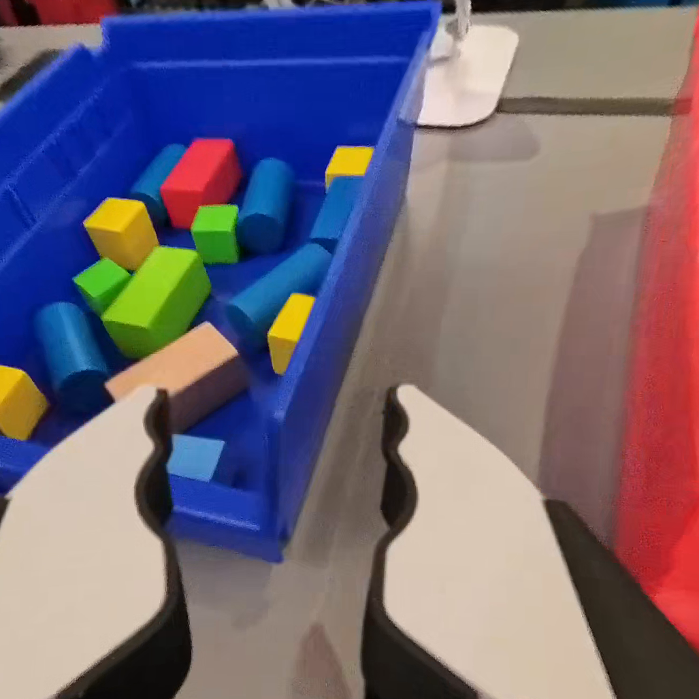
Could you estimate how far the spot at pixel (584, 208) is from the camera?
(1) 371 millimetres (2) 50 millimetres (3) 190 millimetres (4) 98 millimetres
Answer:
1
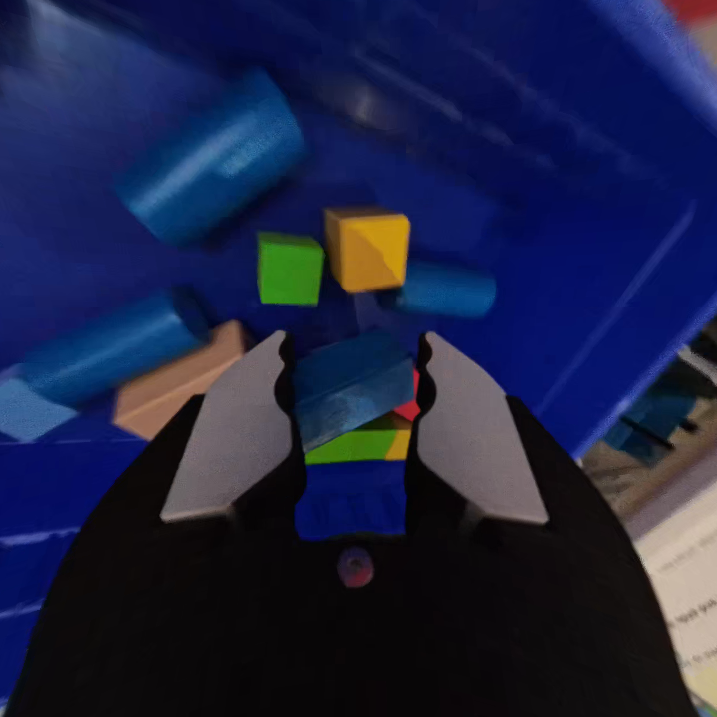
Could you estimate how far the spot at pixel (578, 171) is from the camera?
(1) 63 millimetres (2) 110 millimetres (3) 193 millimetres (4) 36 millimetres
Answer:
2
